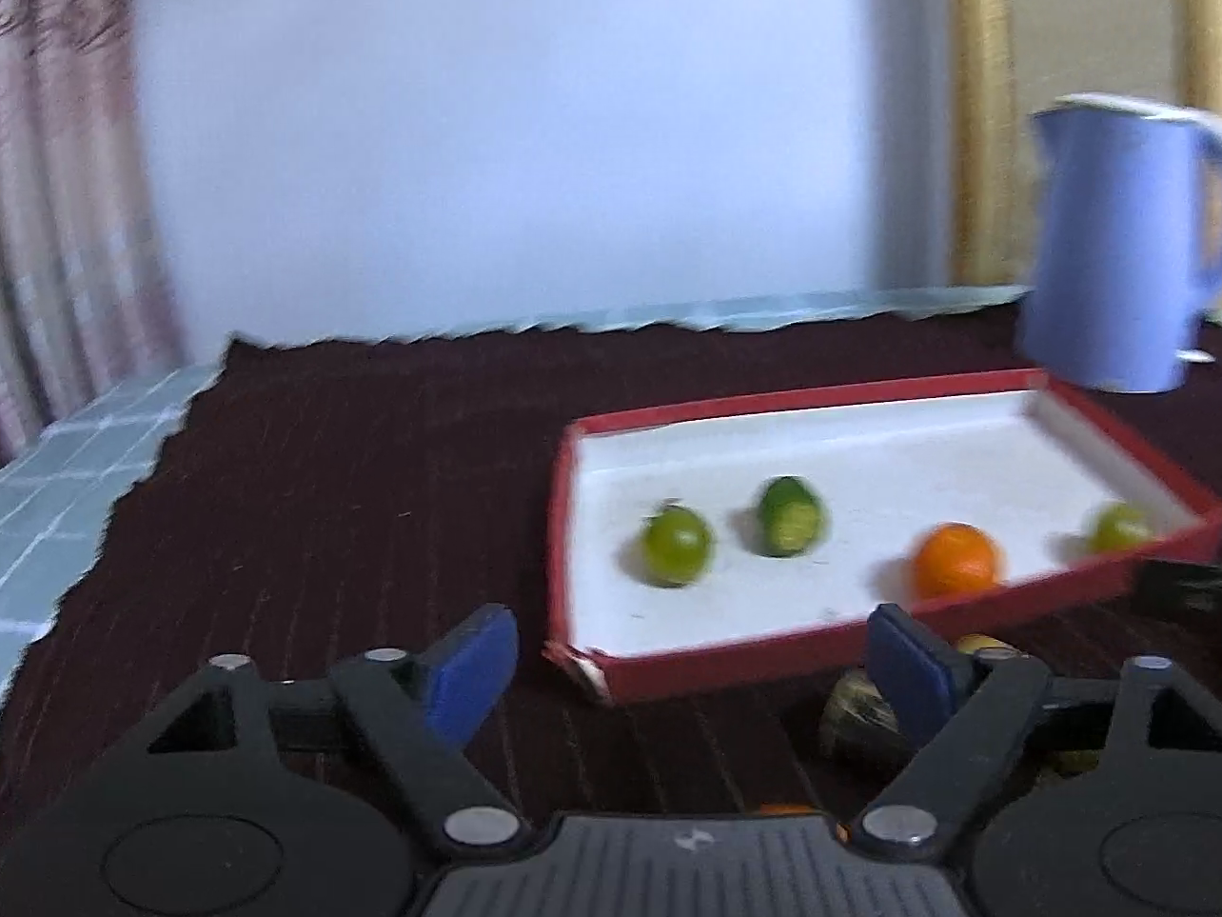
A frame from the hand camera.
(1) Would moving the orange fruit at pixel (x=957, y=562) rightward in the camera view bring it horizontally closer to the green tomato at pixel (x=677, y=546)?
Solution: no
(2) Which side of the image is free of the blue kettle, left or right?
Solution: left
(3) Which edge of the image, right or left, should be trimmed inward to remove the green tomato at pixel (x=677, y=546) while keeping the blue kettle?
Solution: left
(4) Sweeping upward from the bottom border of the picture, would the green tomato at pixel (x=677, y=546) be reached before the blue kettle?
Solution: yes
